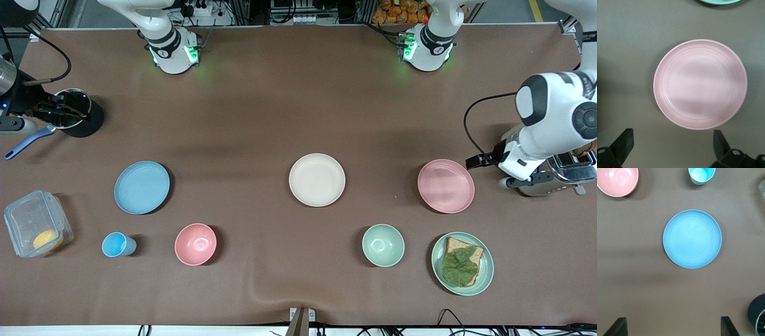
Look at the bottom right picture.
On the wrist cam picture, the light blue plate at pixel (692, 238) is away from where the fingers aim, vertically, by 9.1 centimetres up.
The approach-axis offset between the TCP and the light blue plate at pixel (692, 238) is 40.6 centimetres.
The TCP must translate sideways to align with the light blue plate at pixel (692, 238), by 4.2 centimetres to the right.
